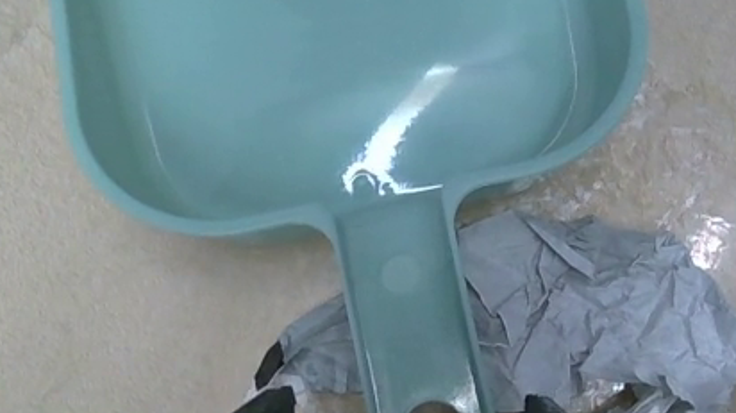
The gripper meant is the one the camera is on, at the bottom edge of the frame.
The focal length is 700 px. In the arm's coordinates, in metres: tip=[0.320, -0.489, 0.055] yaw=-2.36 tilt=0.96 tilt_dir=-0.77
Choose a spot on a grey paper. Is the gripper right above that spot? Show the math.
Grey paper: pixel (586, 303)
Going straight down, the gripper lands at: (407, 409)
Offset right in the picture ≈ 0.044 m
Offset up in the picture ≈ 0.026 m
Picture right, in the arm's axes = (cos(yaw), sin(yaw)) = (cos(-2.36), sin(-2.36)) = (-0.710, -0.704)
Picture up, in the arm's axes = (-sin(yaw), cos(yaw)) = (0.704, -0.710)
Move = offset right × picture right + offset up × picture up = 0.044 × (-0.710, -0.704) + 0.026 × (0.704, -0.710) = (-0.013, -0.049) m
Goal = tip + move = (0.320, -0.489) + (-0.013, -0.049) = (0.307, -0.538) m
Distance to move = √((-0.013)² + (-0.049)²) = 0.051 m
Lined up (within 0.02 m)? 0.051 ≥ 0.02, so no
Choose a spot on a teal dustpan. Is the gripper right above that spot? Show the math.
Teal dustpan: pixel (333, 47)
Going straight down, the gripper lands at: (407, 409)
Offset right in the picture ≈ -0.023 m
Offset up in the picture ≈ 0.096 m
Picture right, in the arm's axes = (cos(yaw), sin(yaw)) = (cos(-2.36), sin(-2.36)) = (-0.710, -0.704)
Picture up, in the arm's axes = (-sin(yaw), cos(yaw)) = (0.704, -0.710)
Move = offset right × picture right + offset up × picture up = -0.023 × (-0.710, -0.704) + 0.096 × (0.704, -0.710) = (0.084, -0.052) m
Goal = tip + move = (0.320, -0.489) + (0.084, -0.052) = (0.404, -0.541) m
Distance to move = √(0.084² + (-0.052)²) = 0.099 m
Lined up (within 0.02 m)? 0.099 ≥ 0.02, so no
